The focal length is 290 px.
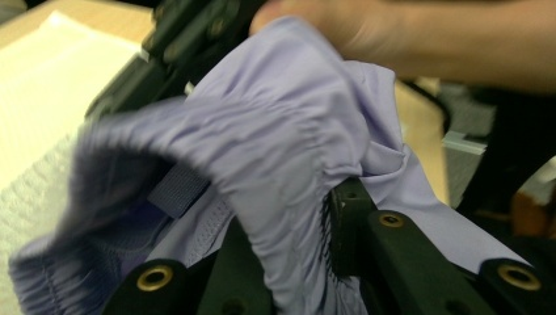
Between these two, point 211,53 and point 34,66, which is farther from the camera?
point 34,66

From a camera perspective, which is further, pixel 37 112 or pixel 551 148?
pixel 551 148

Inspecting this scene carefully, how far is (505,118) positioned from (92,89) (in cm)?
51.3

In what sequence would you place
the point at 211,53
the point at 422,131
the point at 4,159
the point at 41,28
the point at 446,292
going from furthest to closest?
1. the point at 41,28
2. the point at 422,131
3. the point at 4,159
4. the point at 211,53
5. the point at 446,292

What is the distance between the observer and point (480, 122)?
56.23 inches

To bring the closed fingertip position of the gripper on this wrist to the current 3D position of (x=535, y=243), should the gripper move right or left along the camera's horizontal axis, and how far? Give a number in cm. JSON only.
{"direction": "right", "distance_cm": 28.6}

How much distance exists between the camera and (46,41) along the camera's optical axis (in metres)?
0.387

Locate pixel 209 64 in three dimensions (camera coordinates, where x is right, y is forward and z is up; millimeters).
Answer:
(-34, 142, 46)

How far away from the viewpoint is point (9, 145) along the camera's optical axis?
277 mm

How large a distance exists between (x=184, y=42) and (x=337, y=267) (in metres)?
0.119

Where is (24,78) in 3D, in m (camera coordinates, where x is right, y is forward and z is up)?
(-0.305, 0.339, 0.096)

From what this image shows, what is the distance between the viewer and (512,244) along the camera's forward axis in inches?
13.12

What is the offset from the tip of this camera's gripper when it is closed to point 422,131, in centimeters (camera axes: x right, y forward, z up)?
(16.0, 21.8, 3.8)

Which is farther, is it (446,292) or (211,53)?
(211,53)

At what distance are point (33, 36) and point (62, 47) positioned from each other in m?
0.052

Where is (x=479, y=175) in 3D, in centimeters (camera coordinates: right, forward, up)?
(29.9, 42.0, -2.6)

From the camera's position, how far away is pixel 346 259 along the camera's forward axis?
7.7cm

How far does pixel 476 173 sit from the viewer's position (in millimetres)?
425

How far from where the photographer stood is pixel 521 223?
43.7 cm

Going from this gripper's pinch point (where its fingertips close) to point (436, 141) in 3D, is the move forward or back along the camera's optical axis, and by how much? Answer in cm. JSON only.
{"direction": "forward", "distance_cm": 20.9}

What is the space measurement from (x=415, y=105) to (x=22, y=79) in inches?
18.92

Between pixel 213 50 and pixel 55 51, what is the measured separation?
365 millimetres

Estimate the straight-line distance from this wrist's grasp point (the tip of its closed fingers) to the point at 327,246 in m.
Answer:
0.039

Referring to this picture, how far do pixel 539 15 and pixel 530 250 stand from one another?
249 millimetres

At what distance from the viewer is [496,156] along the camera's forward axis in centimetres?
39.3

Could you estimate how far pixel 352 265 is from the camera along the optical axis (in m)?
0.077

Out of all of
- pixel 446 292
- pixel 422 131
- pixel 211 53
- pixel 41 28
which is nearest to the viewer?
pixel 446 292
